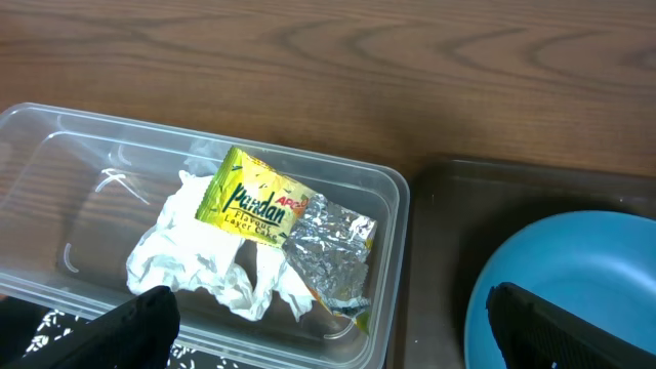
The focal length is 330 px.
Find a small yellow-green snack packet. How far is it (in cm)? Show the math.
Position in the image: (253, 204)
Opposite edges: (212, 180), (291, 225)
Size in the image = √((291 − 212)² + (225 − 180)²) = 91 px
True size ≈ 6.3 cm
Distance from the camera = focal length × true size / size in the image = 330 × 6.3 / 91 = 22.8 cm
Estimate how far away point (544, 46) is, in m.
0.38
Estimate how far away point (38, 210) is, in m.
0.34
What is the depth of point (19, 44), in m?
0.43
